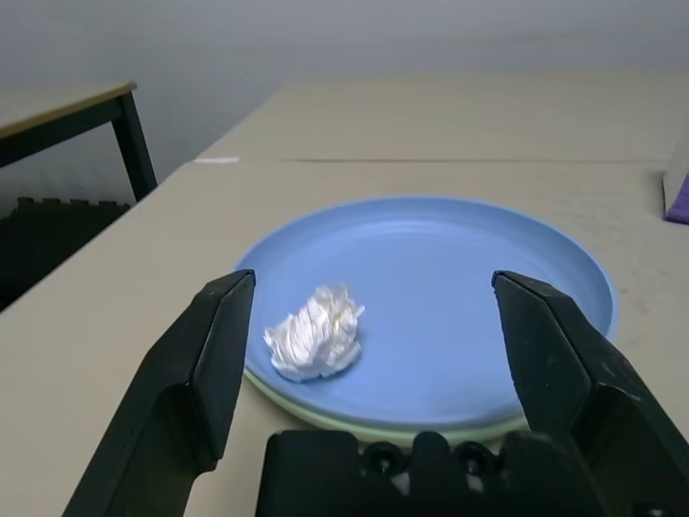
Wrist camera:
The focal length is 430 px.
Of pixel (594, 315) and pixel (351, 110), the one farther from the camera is pixel (351, 110).
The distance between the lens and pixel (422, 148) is 489 mm.
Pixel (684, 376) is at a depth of 191 mm.
